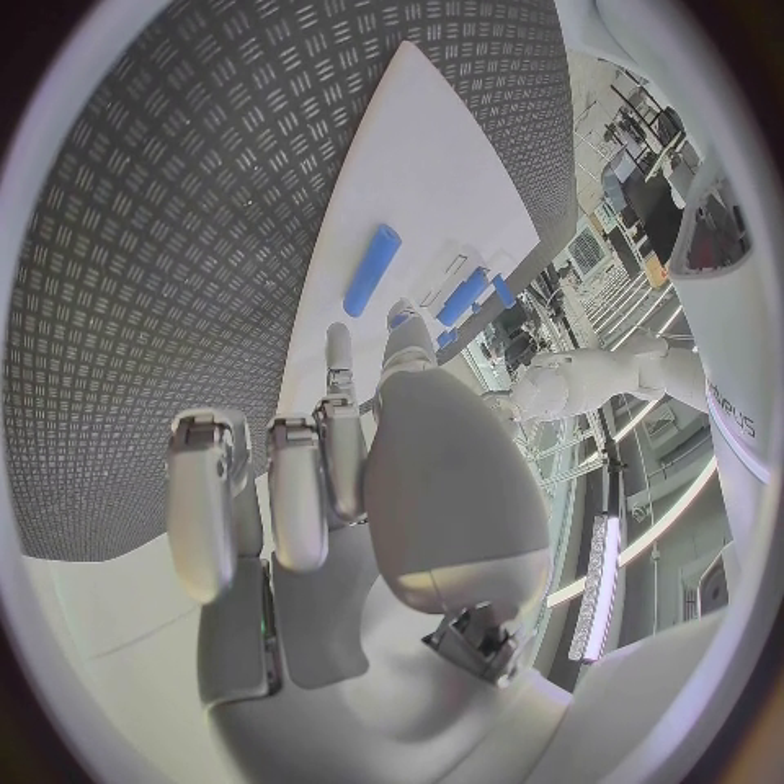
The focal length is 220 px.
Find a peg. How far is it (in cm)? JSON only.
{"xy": [371, 271], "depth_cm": 11.5}
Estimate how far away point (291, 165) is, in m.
0.06
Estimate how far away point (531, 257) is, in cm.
34.6
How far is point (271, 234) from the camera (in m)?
0.08
